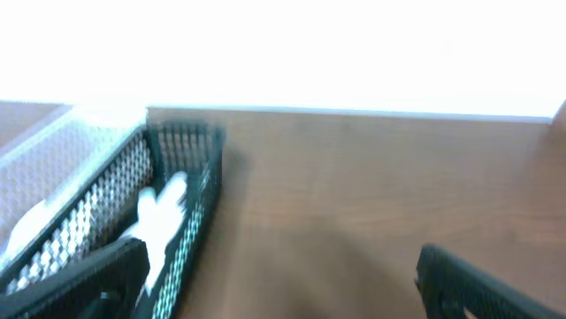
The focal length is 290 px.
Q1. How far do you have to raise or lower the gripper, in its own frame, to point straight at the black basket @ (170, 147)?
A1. 9 centimeters down

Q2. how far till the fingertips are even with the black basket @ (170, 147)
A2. 32 centimeters

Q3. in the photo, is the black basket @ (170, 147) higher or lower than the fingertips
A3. higher

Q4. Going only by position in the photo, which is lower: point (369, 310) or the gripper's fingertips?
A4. point (369, 310)

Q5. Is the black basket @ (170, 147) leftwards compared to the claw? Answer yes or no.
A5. yes

